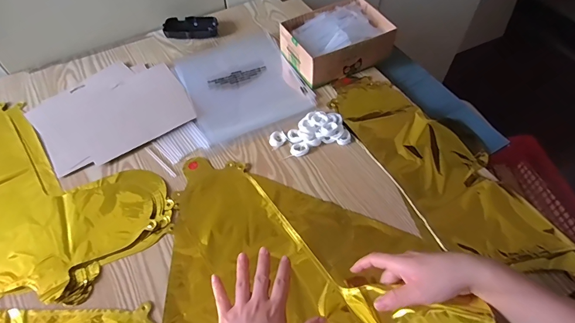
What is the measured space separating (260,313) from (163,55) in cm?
54.7

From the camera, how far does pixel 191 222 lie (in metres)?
0.516

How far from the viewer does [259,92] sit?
679 millimetres

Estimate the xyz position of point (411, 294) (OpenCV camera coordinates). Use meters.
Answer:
(0.133, 0.142, 0.384)

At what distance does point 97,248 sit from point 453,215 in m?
0.504

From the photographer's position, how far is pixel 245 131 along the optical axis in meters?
0.628

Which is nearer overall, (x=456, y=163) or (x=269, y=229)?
(x=269, y=229)

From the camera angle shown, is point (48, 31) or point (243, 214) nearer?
point (243, 214)

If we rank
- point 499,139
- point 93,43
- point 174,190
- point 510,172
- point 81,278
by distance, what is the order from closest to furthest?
point 81,278 < point 174,190 < point 499,139 < point 93,43 < point 510,172

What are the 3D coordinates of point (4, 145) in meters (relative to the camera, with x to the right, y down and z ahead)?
(-0.468, -0.027, 0.595)

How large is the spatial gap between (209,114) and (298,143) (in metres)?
0.171

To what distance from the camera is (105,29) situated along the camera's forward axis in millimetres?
749

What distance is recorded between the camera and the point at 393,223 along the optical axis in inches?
20.36

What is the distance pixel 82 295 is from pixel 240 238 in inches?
8.36

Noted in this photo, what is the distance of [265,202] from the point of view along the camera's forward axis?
531mm

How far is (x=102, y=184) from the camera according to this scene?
0.557 meters

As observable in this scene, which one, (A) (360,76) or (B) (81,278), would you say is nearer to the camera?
(B) (81,278)

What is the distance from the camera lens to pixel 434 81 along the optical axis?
70.9 centimetres

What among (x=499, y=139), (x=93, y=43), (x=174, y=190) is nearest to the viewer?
(x=174, y=190)

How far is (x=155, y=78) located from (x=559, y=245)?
2.330 ft

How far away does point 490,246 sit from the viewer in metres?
0.495

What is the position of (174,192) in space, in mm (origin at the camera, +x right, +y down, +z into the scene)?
(-172, 47, 544)

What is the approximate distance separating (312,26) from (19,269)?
598 millimetres
